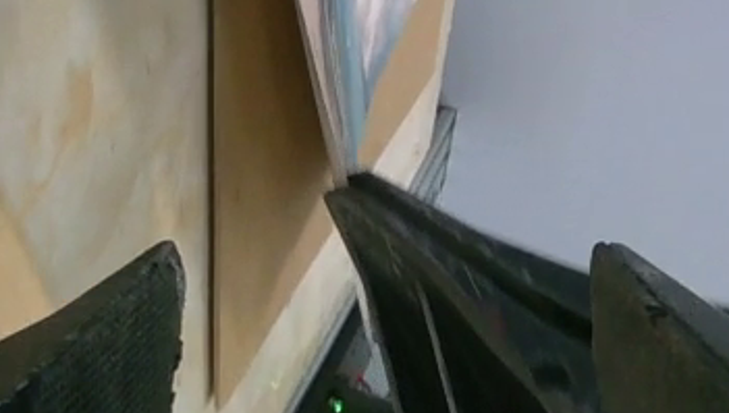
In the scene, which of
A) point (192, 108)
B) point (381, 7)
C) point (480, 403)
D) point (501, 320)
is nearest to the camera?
point (501, 320)

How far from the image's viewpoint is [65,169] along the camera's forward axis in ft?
0.69

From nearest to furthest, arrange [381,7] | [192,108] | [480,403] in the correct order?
[480,403] < [192,108] < [381,7]

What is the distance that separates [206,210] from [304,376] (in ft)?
0.74

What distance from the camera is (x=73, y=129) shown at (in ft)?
0.69

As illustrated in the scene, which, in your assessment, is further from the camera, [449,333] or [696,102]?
[696,102]

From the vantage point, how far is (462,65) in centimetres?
73.4

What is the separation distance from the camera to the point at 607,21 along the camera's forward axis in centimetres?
66.9

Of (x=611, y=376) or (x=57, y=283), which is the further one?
(x=57, y=283)

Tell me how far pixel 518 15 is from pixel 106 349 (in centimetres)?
62.5

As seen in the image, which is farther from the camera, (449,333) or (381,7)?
(381,7)

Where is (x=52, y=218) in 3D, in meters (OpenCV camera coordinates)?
(-0.073, 0.003, 0.213)

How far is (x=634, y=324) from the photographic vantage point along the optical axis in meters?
0.12

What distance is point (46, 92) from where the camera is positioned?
7.68 inches

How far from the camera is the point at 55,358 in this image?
9.6cm

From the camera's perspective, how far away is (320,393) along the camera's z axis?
1.726 ft

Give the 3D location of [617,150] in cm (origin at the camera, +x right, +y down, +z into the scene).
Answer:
(20.9, -4.7, 73.2)

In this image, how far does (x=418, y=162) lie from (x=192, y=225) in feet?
1.29

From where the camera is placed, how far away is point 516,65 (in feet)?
2.35

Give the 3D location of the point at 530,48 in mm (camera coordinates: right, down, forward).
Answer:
(132, -126, 703)

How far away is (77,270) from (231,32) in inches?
3.45

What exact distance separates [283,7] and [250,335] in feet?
0.48

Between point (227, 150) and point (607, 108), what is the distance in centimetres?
48.0
